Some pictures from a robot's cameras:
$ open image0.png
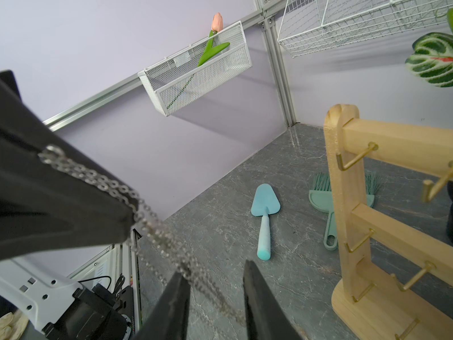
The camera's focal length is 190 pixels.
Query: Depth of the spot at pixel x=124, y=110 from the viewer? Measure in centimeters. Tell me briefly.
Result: About 52.4 cm from the camera.
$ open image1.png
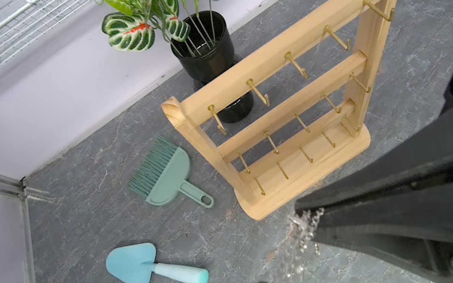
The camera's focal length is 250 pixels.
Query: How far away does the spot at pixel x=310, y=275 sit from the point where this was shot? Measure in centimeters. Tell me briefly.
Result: 37.1 cm from the camera.
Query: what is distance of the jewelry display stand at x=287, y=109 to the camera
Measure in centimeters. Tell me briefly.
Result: 29.4 cm from the camera.
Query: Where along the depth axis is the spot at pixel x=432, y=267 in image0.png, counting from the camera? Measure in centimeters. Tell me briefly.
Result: 15.3 cm or so.
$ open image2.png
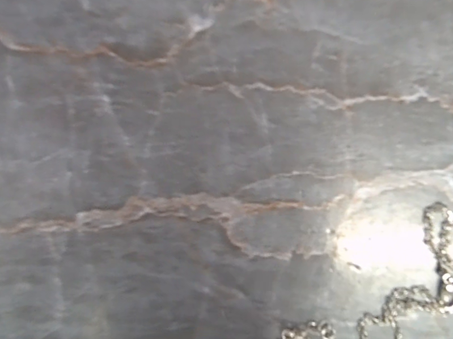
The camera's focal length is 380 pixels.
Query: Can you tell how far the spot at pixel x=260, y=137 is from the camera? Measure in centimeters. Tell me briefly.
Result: 9.2 cm from the camera.
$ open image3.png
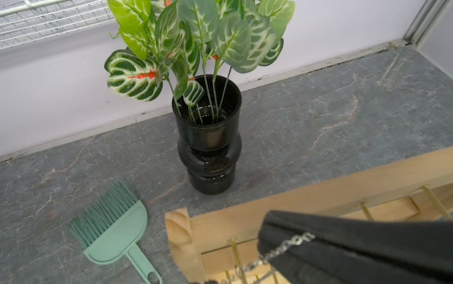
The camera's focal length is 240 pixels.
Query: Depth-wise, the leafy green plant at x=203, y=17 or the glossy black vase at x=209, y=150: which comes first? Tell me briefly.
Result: The leafy green plant, by the look of it.
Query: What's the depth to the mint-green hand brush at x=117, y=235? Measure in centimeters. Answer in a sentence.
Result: I'd say 38.1 cm.
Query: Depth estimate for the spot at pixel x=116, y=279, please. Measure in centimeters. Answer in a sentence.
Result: It's about 34.8 cm away.
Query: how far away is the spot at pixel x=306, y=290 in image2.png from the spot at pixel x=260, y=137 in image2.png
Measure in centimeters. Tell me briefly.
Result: Close to 4.2 cm.
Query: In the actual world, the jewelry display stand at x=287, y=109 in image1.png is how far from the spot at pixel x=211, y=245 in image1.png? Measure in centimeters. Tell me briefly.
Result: Best guess: 27.3 cm.
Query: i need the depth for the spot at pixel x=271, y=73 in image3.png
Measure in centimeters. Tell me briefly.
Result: About 62.5 cm.
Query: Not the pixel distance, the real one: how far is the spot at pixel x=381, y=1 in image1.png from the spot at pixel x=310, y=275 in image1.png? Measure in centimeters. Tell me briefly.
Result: Somewhere around 34.4 cm.
